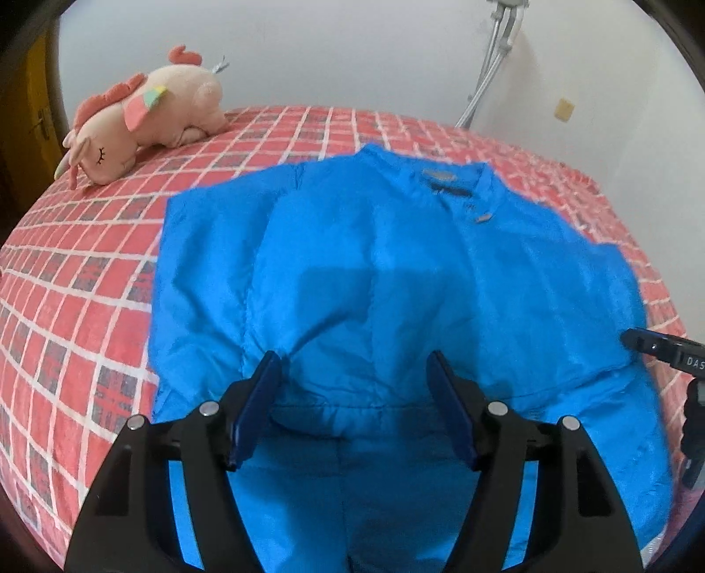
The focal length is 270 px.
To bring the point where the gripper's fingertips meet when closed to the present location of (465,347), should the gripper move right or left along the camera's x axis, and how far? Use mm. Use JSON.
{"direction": "right", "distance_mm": 59}

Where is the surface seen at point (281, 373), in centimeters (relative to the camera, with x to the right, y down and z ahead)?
(-3.1, 3.7, 11.2)

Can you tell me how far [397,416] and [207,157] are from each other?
377 mm

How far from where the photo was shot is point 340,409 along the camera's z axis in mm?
112

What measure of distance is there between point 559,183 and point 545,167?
0.071 m

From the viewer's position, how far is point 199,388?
10.2 cm

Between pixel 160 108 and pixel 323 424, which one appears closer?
pixel 323 424

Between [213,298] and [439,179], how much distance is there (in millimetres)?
274

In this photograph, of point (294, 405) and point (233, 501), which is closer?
point (233, 501)

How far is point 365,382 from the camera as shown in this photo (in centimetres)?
11.8

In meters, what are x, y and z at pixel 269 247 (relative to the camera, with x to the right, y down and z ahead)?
(-0.046, -0.023, 0.144)

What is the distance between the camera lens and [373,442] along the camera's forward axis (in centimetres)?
11.3

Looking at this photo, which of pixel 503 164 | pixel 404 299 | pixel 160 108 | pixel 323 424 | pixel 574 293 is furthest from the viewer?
pixel 503 164

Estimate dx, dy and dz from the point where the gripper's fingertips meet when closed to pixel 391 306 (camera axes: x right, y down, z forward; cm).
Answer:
(2.0, -2.6, 0.5)

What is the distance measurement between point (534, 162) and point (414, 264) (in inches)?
22.55

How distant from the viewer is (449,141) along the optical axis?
0.427 metres

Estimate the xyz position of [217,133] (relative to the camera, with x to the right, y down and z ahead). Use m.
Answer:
(-0.228, -0.263, 0.360)

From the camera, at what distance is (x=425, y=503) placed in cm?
9.4

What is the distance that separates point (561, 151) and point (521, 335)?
1.221m

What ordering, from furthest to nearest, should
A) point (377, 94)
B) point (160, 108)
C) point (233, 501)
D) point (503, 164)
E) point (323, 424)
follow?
point (377, 94) > point (503, 164) > point (160, 108) > point (323, 424) > point (233, 501)

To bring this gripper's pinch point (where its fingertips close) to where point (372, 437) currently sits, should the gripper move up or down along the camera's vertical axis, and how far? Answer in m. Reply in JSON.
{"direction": "down", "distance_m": 0.035}

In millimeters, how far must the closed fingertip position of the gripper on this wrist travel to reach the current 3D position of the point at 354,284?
38

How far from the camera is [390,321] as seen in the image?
13.2cm

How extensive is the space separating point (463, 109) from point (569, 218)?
0.661 metres

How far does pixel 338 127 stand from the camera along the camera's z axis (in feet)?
1.301

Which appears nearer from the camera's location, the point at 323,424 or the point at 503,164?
the point at 323,424

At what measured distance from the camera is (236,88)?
68.4cm
